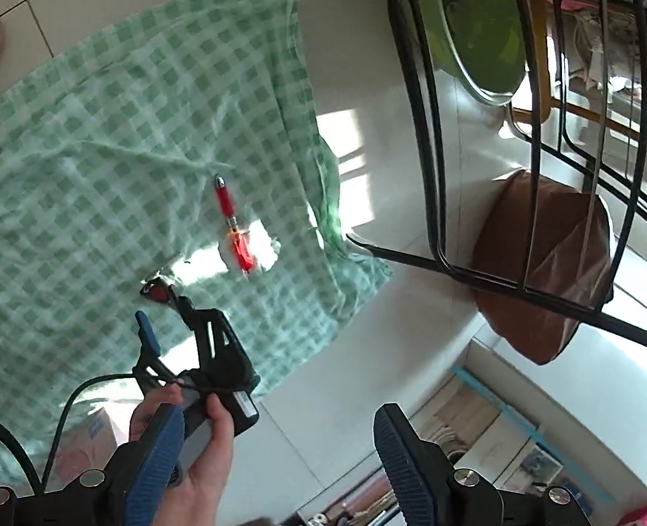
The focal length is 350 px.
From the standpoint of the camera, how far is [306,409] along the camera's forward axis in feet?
2.381

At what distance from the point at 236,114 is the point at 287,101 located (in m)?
0.063

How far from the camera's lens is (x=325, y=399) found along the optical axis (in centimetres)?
75.5

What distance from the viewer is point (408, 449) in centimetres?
9.0

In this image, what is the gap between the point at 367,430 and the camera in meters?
1.013

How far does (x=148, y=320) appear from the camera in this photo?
379 millimetres

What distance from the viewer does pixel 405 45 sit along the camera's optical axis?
27.2 cm

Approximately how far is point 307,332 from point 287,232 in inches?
7.63

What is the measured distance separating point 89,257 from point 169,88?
0.200 m

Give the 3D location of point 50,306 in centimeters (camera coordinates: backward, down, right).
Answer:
(-30.1, 3.7, -30.2)

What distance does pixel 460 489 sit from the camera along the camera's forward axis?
7.1cm

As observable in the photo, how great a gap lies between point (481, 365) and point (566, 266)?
2.260 feet

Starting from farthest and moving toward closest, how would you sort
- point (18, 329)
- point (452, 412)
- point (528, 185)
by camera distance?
point (452, 412), point (528, 185), point (18, 329)

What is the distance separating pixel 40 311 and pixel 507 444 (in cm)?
139.0

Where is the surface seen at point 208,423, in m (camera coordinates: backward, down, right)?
(-0.277, 0.143, -0.101)

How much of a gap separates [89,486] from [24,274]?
13.14 inches

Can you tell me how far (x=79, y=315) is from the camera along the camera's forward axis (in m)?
0.330

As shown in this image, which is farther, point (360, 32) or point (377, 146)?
point (377, 146)

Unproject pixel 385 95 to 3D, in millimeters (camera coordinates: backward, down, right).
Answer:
(-489, -259, 100)

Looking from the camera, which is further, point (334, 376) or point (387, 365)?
point (387, 365)

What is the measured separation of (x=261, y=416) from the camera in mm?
634

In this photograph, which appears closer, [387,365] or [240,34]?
[240,34]

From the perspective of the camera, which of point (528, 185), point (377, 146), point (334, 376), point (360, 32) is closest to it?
point (360, 32)
